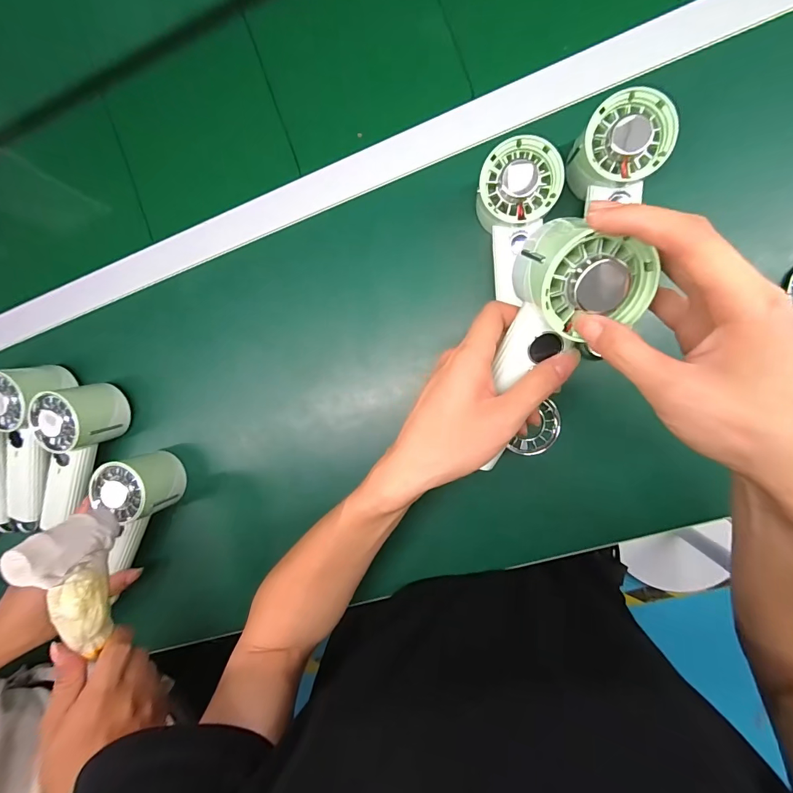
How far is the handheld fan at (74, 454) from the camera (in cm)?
42.4
